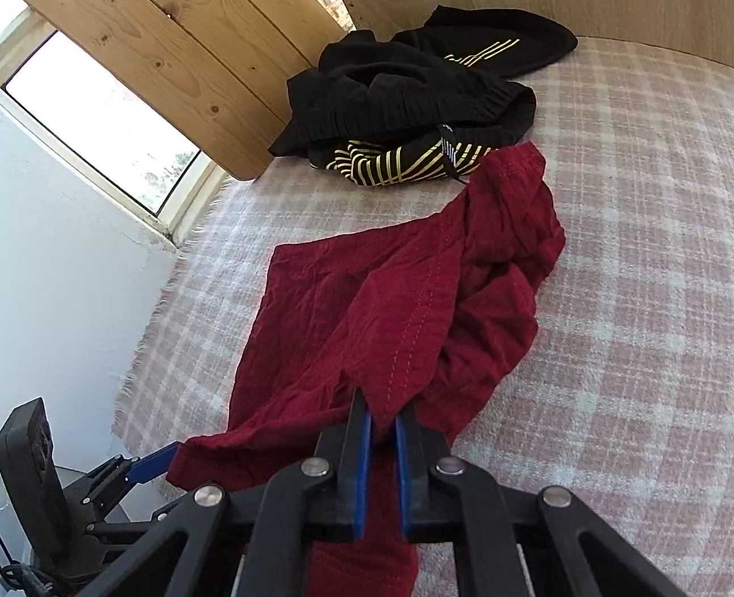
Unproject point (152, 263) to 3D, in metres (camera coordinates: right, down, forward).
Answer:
(-0.247, -0.041, 0.347)

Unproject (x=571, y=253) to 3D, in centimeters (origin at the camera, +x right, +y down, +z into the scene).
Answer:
(11.8, -2.7, 17.7)

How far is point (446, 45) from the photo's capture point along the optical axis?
30.6cm

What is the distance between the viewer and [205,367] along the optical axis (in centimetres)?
27.3

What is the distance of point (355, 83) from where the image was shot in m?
0.236

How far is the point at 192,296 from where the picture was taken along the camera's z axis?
0.326 m

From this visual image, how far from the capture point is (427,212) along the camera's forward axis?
9.23 inches

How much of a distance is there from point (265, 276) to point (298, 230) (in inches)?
1.88

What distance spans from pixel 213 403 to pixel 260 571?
0.758ft

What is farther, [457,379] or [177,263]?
[177,263]

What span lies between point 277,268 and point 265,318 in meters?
0.044

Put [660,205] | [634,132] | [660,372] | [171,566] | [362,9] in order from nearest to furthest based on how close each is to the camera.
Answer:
[171,566]
[660,372]
[660,205]
[634,132]
[362,9]

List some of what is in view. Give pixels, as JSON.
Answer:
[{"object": "red shorts", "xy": [382, 326]}]

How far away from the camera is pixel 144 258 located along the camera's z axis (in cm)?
33.9

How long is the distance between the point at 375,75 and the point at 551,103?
0.492ft

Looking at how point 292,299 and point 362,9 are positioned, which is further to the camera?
point 362,9

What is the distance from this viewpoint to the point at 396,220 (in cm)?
24.4

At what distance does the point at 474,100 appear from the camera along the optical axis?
0.236 m
